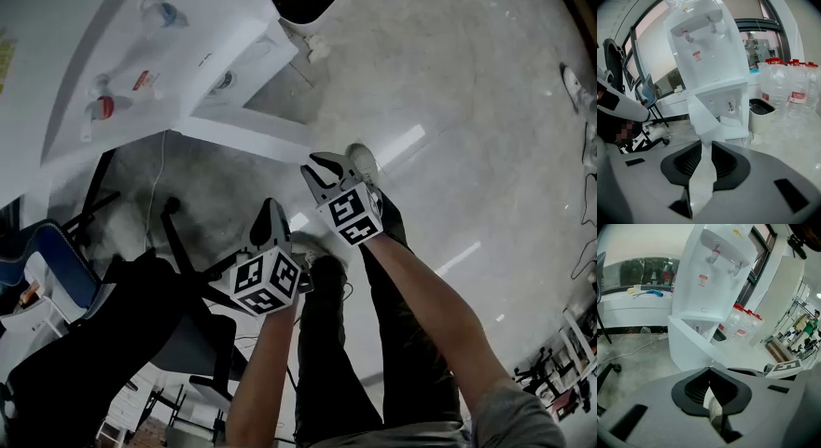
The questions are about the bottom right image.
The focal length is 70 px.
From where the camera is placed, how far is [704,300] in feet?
0.911

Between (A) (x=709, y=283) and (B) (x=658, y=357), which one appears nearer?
(A) (x=709, y=283)

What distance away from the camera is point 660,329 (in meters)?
0.601

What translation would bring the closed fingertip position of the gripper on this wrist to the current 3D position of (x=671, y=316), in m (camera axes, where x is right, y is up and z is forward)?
(-0.157, 0.132, 0.130)

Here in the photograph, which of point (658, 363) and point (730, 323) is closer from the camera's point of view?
point (658, 363)

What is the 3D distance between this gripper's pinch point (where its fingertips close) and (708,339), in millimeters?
419

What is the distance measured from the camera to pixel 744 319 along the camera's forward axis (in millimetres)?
716

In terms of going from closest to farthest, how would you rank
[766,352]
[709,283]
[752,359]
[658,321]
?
[709,283]
[658,321]
[752,359]
[766,352]

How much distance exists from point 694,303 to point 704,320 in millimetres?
97

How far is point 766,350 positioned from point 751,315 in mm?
1147

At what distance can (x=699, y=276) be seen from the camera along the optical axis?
7.63 inches

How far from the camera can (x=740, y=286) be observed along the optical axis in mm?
264

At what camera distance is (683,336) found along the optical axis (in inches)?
8.91

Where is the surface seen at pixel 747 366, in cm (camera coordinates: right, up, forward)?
(48.0, -38.3, 72.4)

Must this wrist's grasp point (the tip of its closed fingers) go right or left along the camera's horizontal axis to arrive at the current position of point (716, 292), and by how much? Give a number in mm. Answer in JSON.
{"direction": "right", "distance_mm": 29}

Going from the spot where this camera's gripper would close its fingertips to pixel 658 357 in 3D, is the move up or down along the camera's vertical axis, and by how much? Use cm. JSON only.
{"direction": "down", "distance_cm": 13.1}

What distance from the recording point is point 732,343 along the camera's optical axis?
941 mm

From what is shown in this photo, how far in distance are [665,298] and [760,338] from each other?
139.8 cm

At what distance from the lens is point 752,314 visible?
2.619ft

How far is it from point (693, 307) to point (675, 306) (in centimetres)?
8.5

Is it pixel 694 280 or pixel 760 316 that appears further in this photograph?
pixel 760 316

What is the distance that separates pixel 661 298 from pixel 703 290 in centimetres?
41.7

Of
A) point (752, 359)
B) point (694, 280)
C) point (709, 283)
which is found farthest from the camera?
point (752, 359)

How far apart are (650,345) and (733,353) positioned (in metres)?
0.917

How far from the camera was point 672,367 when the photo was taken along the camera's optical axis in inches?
17.48

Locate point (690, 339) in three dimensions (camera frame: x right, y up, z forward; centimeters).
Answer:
(-6.0, -1.1, 21.3)

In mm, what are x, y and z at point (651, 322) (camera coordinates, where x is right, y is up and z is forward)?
(-547, 126, 506)
